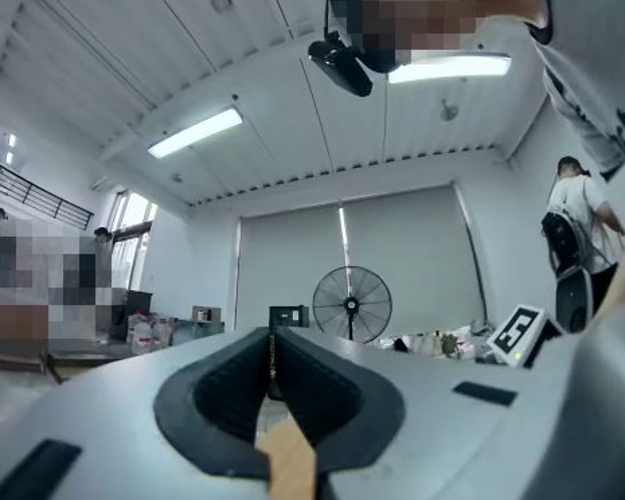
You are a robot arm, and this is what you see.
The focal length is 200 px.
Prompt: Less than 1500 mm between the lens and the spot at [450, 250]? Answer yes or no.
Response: No.

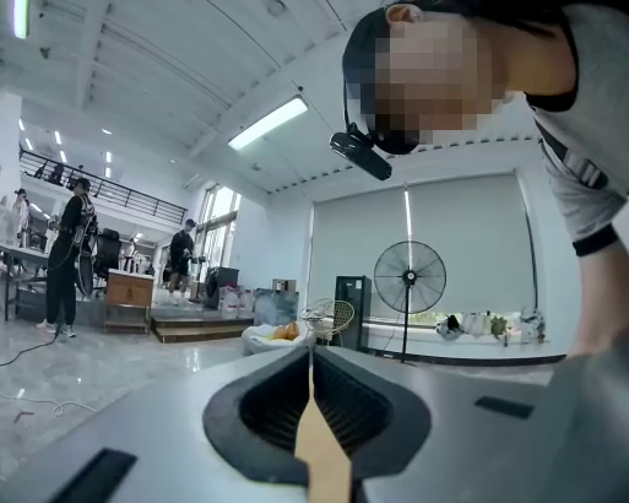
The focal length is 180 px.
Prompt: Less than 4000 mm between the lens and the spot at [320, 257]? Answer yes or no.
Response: Yes.

